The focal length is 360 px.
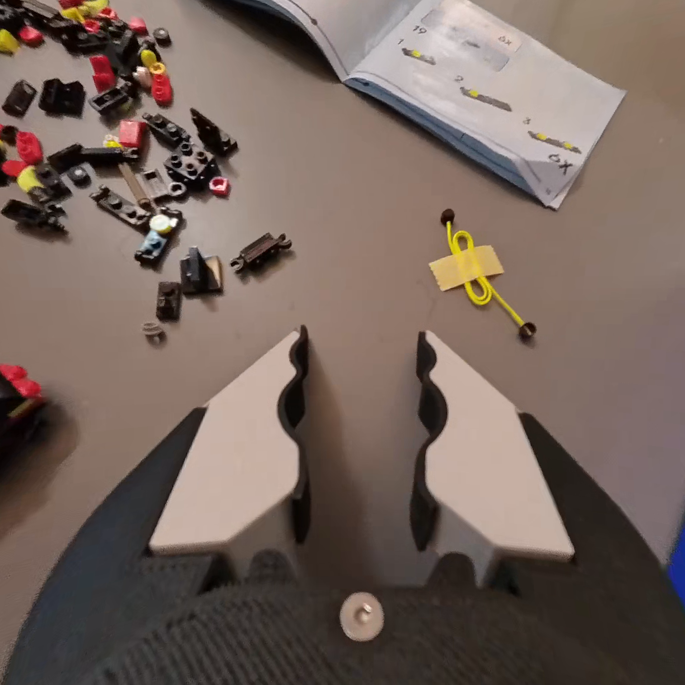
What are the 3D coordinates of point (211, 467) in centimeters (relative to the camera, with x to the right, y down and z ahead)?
(-2.7, 2.6, 7.6)

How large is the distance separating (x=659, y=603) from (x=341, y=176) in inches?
7.50

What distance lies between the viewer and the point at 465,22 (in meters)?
0.23

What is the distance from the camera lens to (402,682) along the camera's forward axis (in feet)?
0.13

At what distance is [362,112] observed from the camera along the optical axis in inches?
7.99

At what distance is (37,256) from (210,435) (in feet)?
0.45

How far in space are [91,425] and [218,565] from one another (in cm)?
11.0

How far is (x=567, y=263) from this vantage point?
179 mm

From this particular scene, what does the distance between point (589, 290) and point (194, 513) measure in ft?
0.63

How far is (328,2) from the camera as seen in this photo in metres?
0.20

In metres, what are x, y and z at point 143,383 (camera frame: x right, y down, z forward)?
(-0.079, 0.017, 0.148)

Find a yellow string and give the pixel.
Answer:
[475,268]

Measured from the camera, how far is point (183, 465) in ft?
0.25

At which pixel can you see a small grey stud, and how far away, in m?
(154, 330), 0.153 m

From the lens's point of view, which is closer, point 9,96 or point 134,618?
point 134,618

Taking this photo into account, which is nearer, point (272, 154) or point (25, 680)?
point (25, 680)

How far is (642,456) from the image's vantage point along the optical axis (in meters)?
0.15

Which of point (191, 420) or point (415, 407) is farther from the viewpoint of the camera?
point (415, 407)

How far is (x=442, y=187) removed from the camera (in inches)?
7.48
